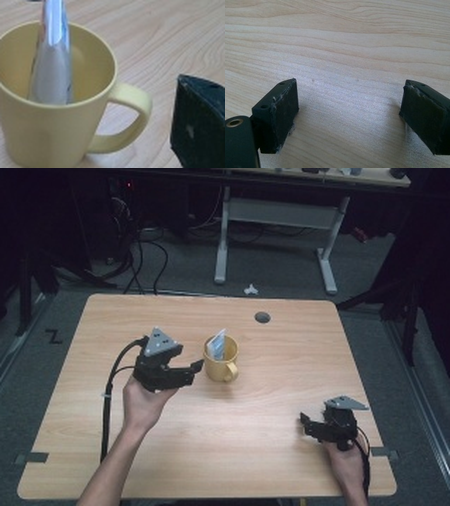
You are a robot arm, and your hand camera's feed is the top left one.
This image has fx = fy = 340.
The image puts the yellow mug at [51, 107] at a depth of 0.201 m.
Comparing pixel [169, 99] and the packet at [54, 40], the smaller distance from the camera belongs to the packet at [54, 40].
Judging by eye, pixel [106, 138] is 0.282 m from the camera.
